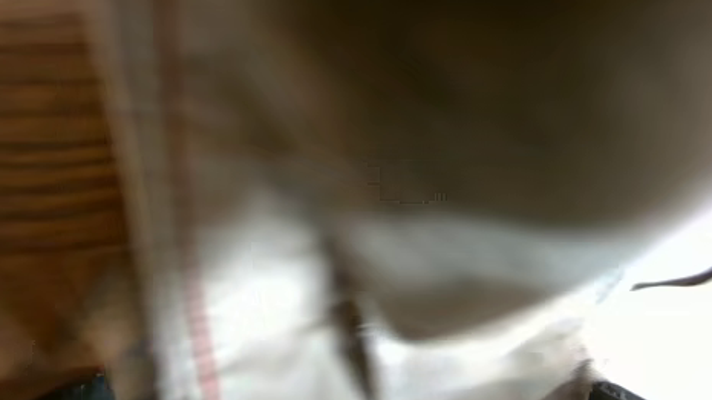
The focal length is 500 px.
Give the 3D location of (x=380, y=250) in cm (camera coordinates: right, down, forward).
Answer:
(0.6, 1.2, 11.3)

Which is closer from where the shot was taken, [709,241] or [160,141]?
[160,141]

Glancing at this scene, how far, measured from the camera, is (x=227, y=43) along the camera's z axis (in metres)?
0.094

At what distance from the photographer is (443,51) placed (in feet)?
0.362

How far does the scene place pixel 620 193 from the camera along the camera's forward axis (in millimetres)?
131

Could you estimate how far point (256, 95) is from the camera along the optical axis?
9.8cm

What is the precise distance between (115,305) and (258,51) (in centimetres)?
5.6

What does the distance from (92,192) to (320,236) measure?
0.148 feet

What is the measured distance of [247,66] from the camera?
9.7 cm

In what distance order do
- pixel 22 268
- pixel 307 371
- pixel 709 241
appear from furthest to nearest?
1. pixel 709 241
2. pixel 307 371
3. pixel 22 268

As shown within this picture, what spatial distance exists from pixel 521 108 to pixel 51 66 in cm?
9.7

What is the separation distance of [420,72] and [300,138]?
0.099 feet

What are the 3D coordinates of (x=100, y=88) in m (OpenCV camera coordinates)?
(-0.045, -0.019, 0.087)

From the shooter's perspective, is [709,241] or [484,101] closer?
[484,101]

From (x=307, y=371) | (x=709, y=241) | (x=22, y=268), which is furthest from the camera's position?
(x=709, y=241)

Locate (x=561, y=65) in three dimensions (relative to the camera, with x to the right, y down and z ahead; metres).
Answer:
(0.049, -0.032, 0.120)

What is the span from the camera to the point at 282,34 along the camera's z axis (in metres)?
0.098

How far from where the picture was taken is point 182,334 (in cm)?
10.0

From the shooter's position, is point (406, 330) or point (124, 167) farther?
point (406, 330)

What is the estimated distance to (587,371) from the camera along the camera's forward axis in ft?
0.451

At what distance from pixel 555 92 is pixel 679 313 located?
80 millimetres

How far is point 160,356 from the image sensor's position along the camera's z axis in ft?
0.324
